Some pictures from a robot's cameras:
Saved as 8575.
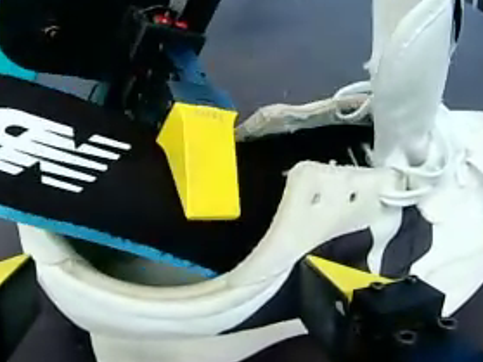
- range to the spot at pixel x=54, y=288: 0.118 metres.
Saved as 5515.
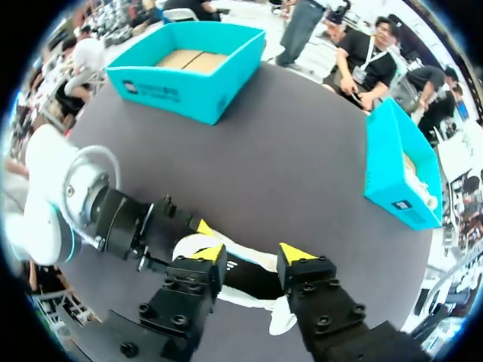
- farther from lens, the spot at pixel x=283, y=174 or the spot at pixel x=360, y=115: The spot at pixel x=360, y=115.
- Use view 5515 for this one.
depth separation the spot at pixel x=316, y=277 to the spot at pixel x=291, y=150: 0.270 metres.
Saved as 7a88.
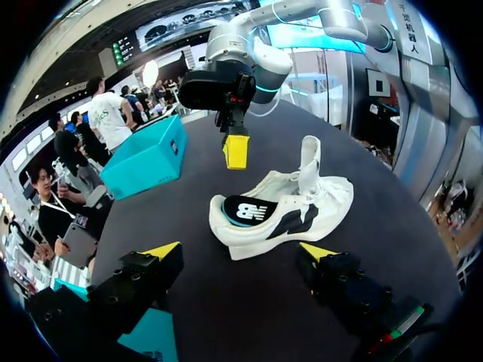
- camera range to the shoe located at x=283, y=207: 0.215 metres.
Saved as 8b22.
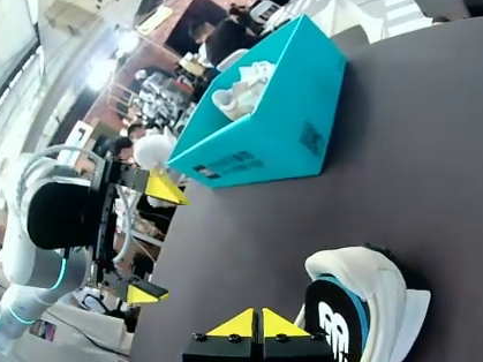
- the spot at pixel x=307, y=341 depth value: 0.071 metres.
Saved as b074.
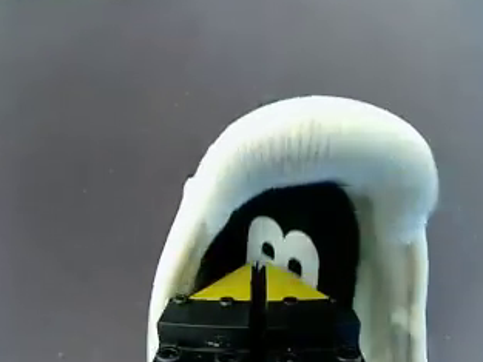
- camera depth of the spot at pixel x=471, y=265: 0.165 metres.
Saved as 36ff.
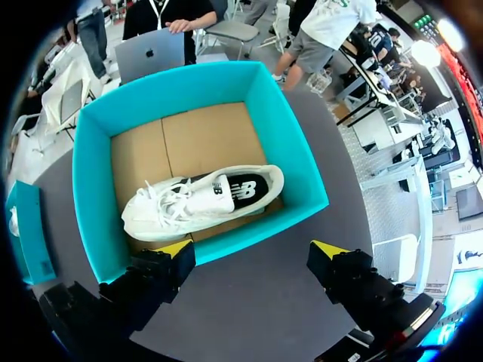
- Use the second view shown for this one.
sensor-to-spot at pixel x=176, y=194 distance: 0.299 metres.
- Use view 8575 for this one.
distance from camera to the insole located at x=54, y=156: 0.105 metres.
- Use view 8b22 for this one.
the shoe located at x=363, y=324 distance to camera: 0.119 metres.
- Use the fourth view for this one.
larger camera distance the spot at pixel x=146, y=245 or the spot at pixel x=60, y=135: The spot at pixel x=60, y=135.
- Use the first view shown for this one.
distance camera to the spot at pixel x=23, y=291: 0.089 metres.
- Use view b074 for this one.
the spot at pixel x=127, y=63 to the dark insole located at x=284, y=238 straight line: 0.135 metres.
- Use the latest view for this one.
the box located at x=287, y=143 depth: 0.275 metres.
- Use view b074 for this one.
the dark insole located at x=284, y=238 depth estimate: 0.118 metres.
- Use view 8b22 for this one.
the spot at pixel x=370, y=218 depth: 0.249 metres.
